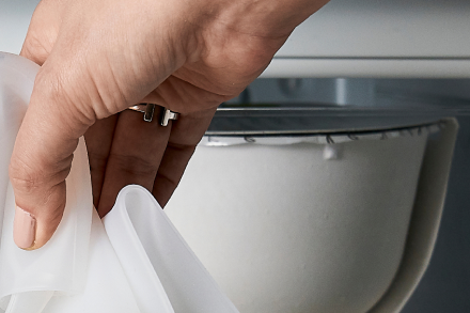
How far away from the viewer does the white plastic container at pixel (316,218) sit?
I'd say 661mm.
